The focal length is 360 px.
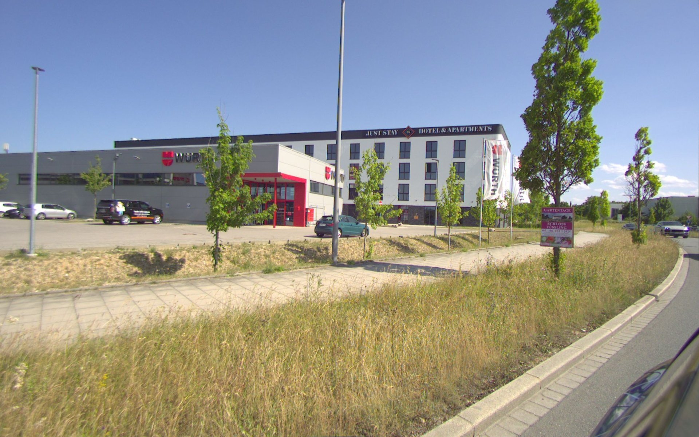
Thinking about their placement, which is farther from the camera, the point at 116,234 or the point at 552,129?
the point at 116,234

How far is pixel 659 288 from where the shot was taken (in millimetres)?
7308

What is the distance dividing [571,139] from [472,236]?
25.8 metres

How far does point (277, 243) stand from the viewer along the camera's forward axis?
60.4 feet

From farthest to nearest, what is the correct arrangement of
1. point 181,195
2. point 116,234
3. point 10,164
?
point 10,164
point 181,195
point 116,234

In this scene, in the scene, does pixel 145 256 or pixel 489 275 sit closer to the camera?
pixel 489 275

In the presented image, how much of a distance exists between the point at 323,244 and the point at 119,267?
9513mm

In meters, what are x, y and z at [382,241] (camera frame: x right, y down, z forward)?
(2.33, 1.64, 22.43)

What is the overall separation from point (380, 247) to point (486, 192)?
37.5 ft

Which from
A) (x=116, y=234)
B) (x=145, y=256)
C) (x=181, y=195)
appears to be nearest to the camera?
(x=145, y=256)

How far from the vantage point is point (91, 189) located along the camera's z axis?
103ft

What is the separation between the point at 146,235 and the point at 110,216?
396 inches

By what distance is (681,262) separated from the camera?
472 inches

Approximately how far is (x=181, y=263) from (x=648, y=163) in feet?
68.6

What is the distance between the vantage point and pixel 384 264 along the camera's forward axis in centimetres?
952

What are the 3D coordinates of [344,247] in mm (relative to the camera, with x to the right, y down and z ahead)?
(2, 1726, 19784)

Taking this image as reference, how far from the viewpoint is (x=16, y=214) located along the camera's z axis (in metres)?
33.6

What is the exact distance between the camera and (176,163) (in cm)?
3313

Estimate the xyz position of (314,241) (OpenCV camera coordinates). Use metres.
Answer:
(-1.67, 1.42, 19.87)

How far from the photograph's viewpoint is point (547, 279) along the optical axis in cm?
746

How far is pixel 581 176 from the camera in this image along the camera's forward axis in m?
7.69

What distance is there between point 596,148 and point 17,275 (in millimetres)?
15699

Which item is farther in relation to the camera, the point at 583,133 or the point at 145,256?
the point at 145,256
